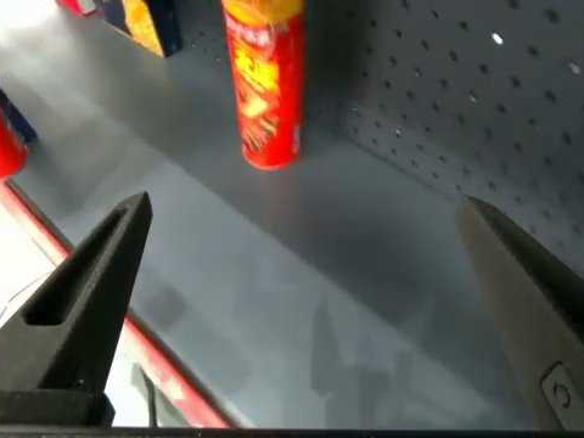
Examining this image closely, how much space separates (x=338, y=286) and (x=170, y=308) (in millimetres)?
155

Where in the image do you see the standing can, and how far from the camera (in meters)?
(260, 79), 0.339 meters

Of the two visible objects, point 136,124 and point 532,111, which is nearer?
point 532,111

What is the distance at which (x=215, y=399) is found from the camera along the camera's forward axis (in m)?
0.319

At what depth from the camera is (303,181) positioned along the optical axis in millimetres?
439

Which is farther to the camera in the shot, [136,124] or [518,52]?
[136,124]

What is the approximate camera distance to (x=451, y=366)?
328 mm

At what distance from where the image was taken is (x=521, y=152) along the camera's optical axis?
1.131ft

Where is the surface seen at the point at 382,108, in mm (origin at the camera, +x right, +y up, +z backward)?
(91, 112, -406)

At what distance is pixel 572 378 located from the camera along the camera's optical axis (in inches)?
2.93

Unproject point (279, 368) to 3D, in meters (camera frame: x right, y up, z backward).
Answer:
(-0.011, -0.124, -0.332)

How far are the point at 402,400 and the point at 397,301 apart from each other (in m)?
0.083

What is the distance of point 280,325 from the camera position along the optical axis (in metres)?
0.351

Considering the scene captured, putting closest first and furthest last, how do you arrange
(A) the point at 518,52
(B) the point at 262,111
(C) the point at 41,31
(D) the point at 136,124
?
(A) the point at 518,52 → (B) the point at 262,111 → (D) the point at 136,124 → (C) the point at 41,31

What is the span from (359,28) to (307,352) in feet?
0.949

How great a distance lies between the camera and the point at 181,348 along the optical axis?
1.119 ft

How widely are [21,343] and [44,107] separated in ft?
1.883

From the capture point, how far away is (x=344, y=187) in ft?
1.417
